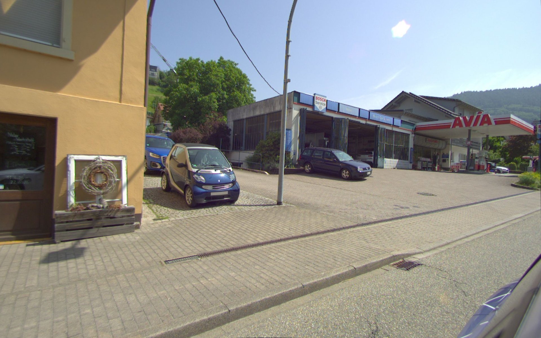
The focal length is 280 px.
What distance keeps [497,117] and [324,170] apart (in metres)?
18.8

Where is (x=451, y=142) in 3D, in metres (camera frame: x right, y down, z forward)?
(22.32, -2.64, 33.77)

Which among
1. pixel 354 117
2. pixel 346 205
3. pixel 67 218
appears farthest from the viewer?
pixel 354 117

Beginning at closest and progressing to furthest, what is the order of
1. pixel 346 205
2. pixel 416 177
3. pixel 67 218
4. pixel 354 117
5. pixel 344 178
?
pixel 67 218 → pixel 346 205 → pixel 344 178 → pixel 416 177 → pixel 354 117

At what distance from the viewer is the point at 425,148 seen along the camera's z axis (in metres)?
36.3

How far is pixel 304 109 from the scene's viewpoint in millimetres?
19263

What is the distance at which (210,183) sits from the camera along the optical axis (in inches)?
291

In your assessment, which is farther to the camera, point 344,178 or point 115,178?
point 344,178

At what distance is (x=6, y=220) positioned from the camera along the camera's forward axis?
15.4 ft

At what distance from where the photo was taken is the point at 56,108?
16.0 feet

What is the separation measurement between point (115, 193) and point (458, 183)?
17.5m

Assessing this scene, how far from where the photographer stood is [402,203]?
9.62 meters

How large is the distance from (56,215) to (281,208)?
4.82m

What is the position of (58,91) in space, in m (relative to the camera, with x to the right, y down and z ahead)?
(-3.67, -1.25, 4.93)

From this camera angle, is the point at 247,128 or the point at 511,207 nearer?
the point at 511,207

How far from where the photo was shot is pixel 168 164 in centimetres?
851

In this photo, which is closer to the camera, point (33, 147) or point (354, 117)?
point (33, 147)

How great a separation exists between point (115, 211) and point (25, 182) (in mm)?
1539

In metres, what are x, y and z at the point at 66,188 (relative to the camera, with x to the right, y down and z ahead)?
(-3.51, 0.39, 4.91)

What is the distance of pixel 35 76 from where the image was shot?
4.74 m

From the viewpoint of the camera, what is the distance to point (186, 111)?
50719 millimetres

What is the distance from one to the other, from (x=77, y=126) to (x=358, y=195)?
889cm

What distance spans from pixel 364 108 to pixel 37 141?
23.2m
